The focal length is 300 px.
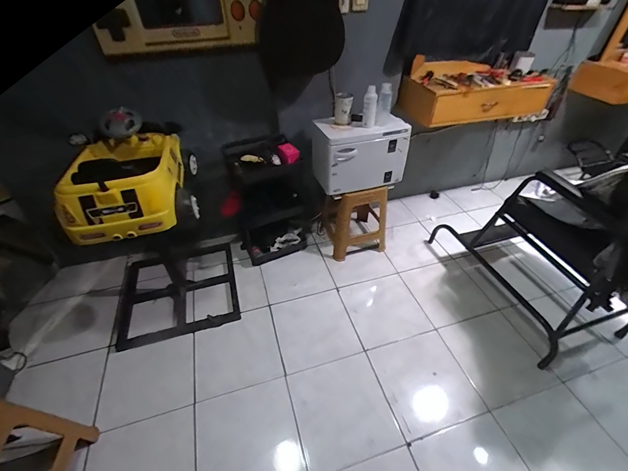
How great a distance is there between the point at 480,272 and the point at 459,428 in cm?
92.6

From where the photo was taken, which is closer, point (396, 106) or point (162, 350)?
point (162, 350)

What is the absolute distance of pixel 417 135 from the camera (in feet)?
6.77

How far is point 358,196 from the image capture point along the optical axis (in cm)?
171.8

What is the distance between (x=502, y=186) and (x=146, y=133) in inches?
102.21

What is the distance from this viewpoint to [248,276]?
1804 mm

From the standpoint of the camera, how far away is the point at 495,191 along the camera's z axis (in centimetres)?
248.5

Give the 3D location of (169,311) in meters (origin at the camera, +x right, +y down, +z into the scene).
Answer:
(-0.766, 0.404, 1.586)

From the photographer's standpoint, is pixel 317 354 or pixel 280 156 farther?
pixel 280 156

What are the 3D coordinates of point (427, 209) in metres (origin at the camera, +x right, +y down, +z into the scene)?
(0.886, -0.203, 2.336)

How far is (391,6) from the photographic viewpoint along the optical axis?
1.53 m

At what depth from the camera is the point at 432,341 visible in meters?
1.50

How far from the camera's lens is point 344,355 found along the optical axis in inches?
56.56

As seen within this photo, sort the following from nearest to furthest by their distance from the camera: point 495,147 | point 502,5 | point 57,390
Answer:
1. point 57,390
2. point 502,5
3. point 495,147

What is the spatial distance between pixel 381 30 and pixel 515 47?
2.973 ft

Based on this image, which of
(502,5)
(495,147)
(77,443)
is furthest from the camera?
(495,147)

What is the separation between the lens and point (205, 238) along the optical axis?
196.6 cm

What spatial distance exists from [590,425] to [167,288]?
2.05 meters

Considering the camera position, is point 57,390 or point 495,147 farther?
point 495,147

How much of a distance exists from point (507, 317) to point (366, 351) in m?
0.84

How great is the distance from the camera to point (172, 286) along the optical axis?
169.9 centimetres

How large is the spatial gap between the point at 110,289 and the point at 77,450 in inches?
33.59

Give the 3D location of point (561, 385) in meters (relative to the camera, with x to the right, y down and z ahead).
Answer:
(1.097, 0.664, 1.328)
